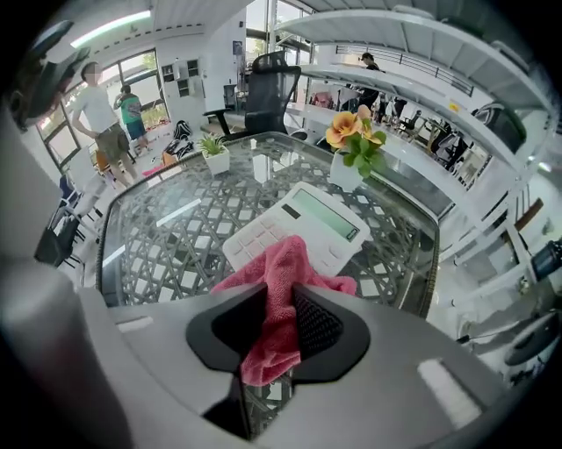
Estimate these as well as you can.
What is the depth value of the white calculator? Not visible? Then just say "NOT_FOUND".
16.5 cm
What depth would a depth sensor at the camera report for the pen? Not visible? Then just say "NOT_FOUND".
NOT_FOUND
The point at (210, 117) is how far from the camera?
274.5 cm
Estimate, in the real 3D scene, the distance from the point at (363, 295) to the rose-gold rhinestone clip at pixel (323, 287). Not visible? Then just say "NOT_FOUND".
NOT_FOUND
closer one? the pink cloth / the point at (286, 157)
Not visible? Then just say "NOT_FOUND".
the pink cloth
